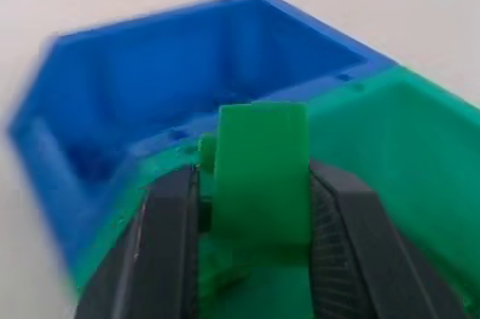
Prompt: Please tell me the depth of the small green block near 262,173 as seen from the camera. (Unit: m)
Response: Roughly 0.090 meters.

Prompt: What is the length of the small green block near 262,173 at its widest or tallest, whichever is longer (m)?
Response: Roughly 0.028 meters.

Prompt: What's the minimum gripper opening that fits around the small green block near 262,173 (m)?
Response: Roughly 0.018 meters.

